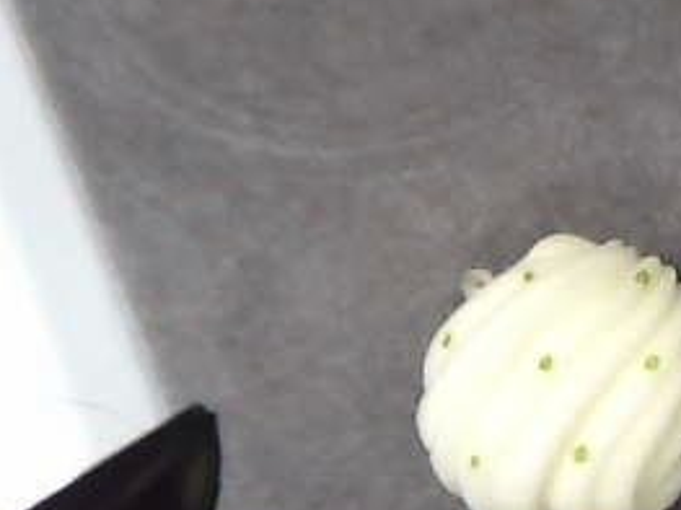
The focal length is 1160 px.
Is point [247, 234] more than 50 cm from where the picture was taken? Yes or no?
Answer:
no
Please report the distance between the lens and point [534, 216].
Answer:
~24.0 cm
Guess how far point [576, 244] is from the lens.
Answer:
~21.8 cm
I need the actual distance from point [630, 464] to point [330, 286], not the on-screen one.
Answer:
~7.6 cm
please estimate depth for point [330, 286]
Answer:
~24.4 cm
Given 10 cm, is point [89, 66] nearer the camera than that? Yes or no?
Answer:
no
